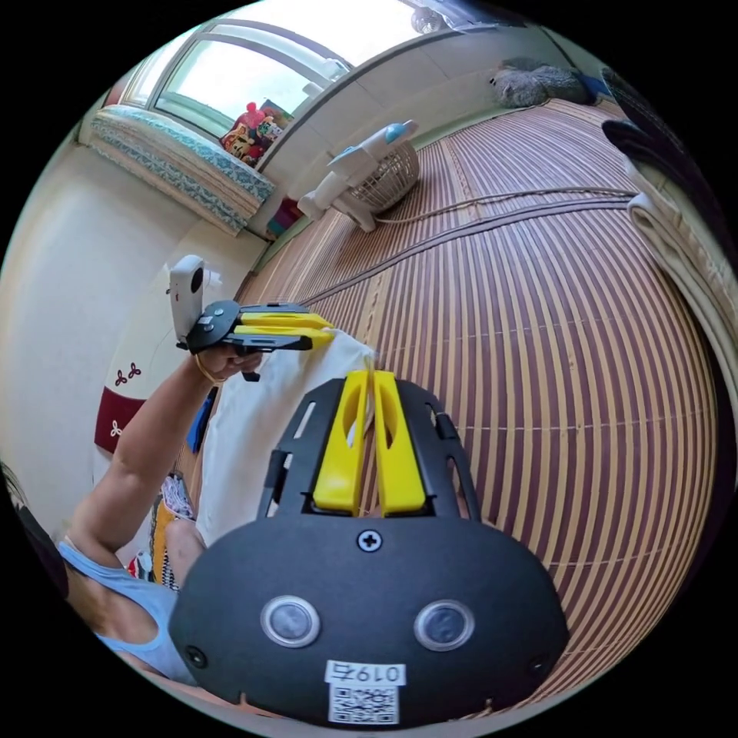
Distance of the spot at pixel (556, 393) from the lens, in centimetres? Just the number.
11.8

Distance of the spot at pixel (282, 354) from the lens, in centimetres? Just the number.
42.8

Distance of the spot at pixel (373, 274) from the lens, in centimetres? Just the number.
34.7

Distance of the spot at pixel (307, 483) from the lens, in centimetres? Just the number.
6.3

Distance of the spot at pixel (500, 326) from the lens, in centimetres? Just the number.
16.6

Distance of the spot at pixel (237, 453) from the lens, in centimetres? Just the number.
42.8

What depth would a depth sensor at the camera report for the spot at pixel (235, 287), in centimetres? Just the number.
145.0

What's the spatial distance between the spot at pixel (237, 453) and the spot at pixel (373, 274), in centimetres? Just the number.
48.5

